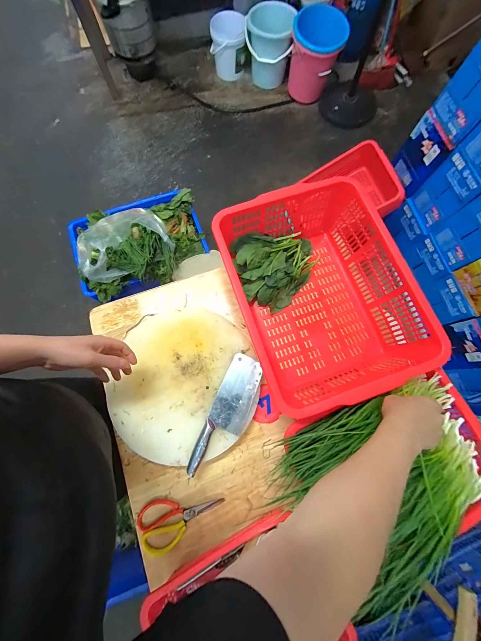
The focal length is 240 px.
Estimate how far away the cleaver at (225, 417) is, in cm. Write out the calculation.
Endpoints: (244, 354), (191, 477)
Actual span ≈ 31.6 cm
Apparent span = √((244 - 191)² + (477 - 354)²) = 134 px
Distance from the camera = focal length × actual span / apparent span = 240 × 31.6 / 134 = 56.6 cm
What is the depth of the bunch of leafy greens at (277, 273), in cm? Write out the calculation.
Endpoints: (233, 262), (315, 262)
Actual span ≈ 22.7 cm
Apparent span = 315 - 233 = 82 px
Distance from the camera = focal length × actual span / apparent span = 240 × 22.7 / 82 = 66.4 cm
